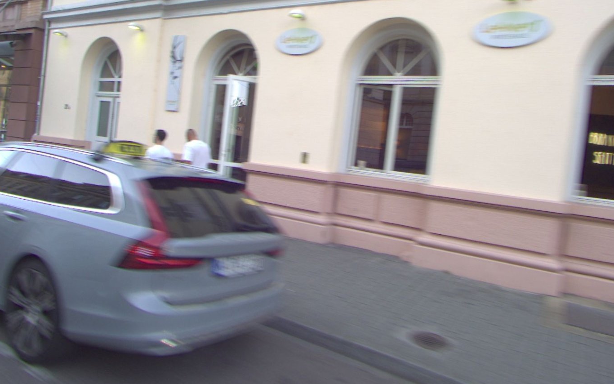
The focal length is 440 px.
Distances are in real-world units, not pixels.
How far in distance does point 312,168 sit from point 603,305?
15.3 feet

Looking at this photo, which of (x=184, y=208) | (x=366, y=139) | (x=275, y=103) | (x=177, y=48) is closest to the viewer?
(x=184, y=208)

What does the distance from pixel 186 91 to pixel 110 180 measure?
6.81m

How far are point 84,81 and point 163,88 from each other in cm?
320

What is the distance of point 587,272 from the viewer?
19.4 feet

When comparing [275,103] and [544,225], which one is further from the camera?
[275,103]

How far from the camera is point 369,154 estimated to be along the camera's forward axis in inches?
728

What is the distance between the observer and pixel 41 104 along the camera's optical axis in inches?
493

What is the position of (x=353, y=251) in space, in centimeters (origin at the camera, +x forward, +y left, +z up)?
(733, -77, -93)

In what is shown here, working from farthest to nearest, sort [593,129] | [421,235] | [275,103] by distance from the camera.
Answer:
[593,129]
[275,103]
[421,235]

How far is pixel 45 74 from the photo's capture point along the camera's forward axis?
12.5 meters

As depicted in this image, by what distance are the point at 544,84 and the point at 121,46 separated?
919 cm

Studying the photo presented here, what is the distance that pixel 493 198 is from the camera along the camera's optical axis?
20.5 feet

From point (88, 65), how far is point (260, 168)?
21.2 feet

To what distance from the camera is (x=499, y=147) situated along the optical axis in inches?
248

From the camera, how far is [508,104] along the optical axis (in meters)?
6.21

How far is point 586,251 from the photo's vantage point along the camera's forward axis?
599 centimetres

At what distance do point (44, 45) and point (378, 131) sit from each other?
39.6ft

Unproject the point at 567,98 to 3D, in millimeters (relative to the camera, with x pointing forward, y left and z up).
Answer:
(5841, -3461, 1197)

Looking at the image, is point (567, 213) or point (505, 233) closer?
point (567, 213)

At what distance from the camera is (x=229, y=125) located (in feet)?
28.7

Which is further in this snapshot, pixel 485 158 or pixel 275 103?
pixel 275 103

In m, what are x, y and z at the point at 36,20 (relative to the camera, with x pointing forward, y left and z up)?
(12.50, 7.73, 4.72)
